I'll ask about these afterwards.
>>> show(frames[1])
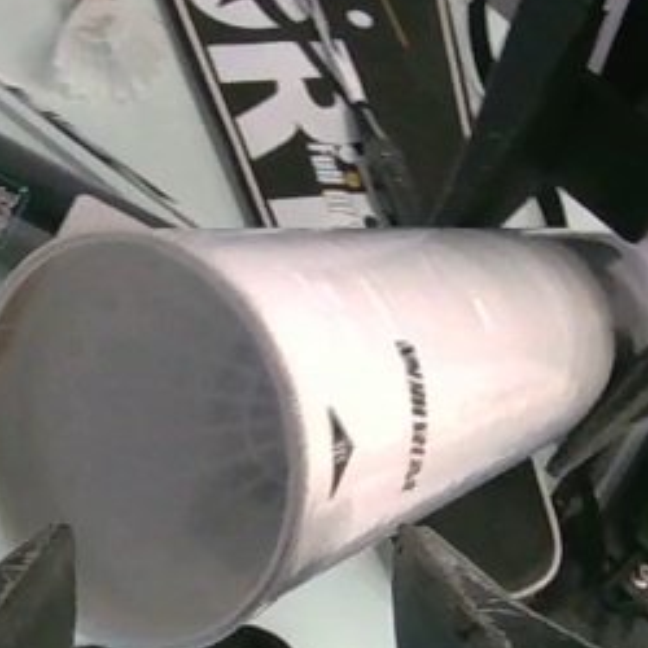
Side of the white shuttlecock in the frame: left.
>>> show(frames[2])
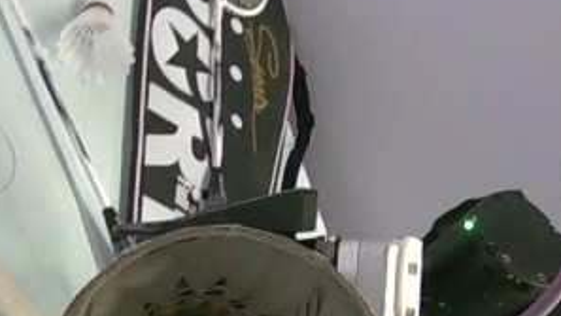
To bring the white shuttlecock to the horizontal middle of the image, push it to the right.
